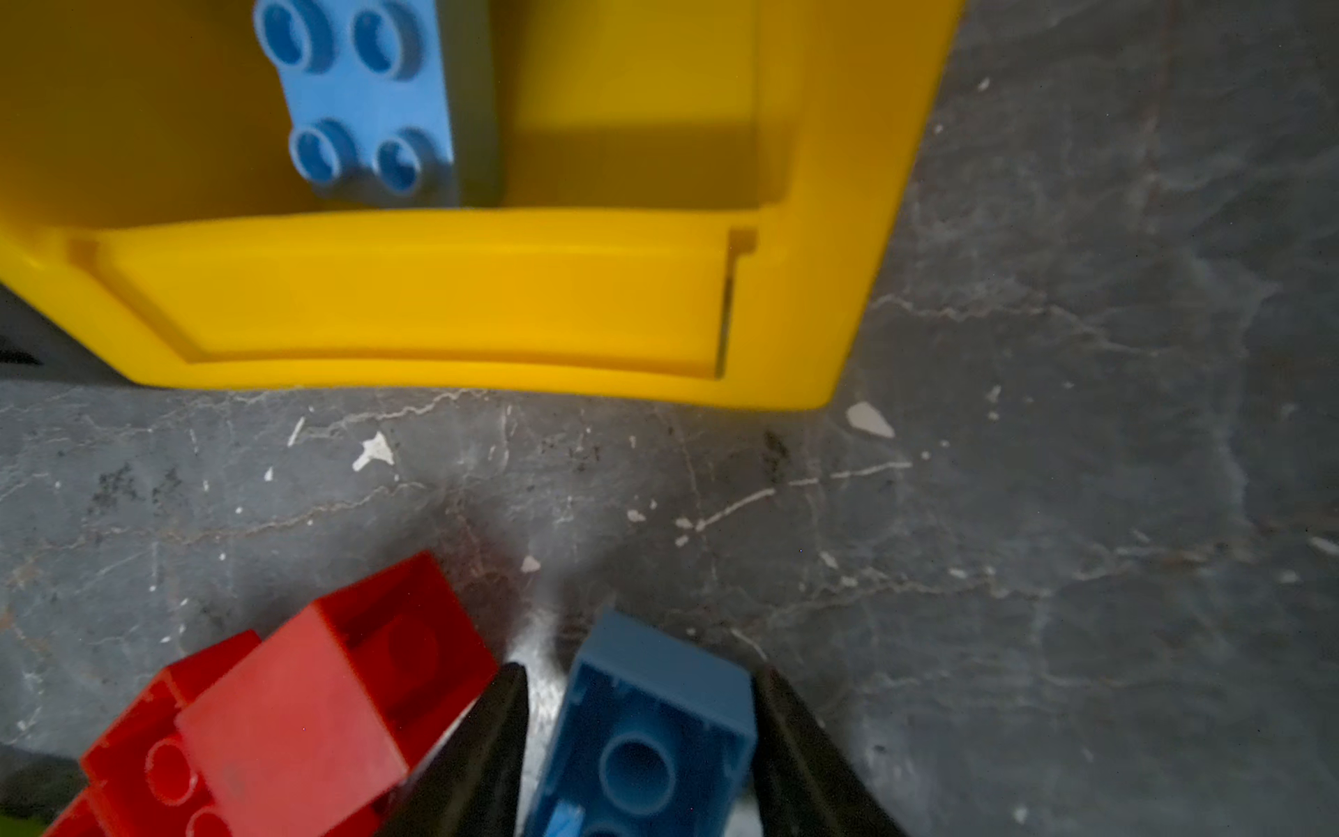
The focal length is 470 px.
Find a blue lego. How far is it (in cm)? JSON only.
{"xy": [671, 777], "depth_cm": 7.9}
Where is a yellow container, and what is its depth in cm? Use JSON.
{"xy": [667, 268], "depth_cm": 5.7}
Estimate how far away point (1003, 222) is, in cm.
8.7
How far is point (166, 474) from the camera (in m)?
0.125
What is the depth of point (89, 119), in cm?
6.9
